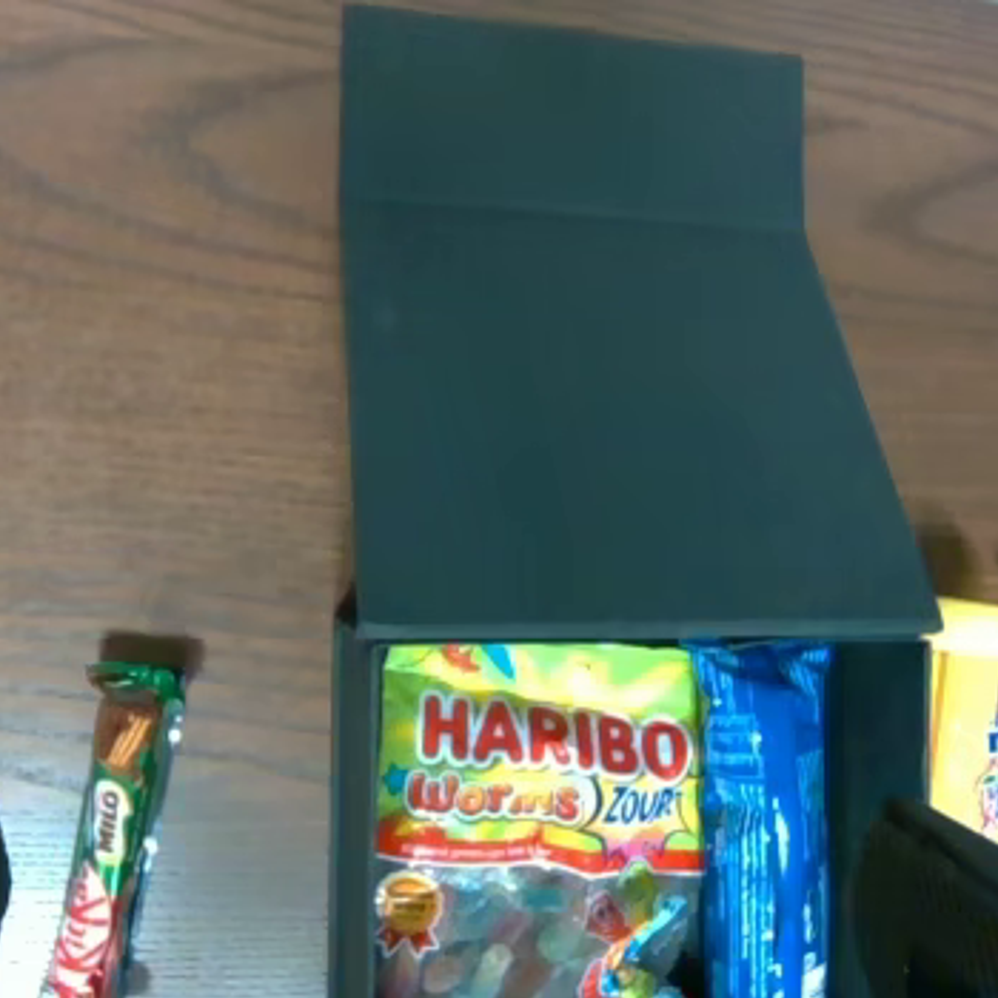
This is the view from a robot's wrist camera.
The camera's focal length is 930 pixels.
**Question:** Do you agree or disagree: the gripper isn't to the right of the green wrapper in the wrist camera image.
**Answer:** Disagree

**Question:** If a person has spotted the green wrapper, is looking rightward in the picture the right advice for finding the Haribo packet near column 537, row 794?
**Answer:** Yes

**Question:** To measure how far the Haribo packet near column 537, row 794 is from the gripper, holding the tape's zero end at the Haribo packet near column 537, row 794, which way would the tape run as seen from the camera, right or left?
**Answer:** Left

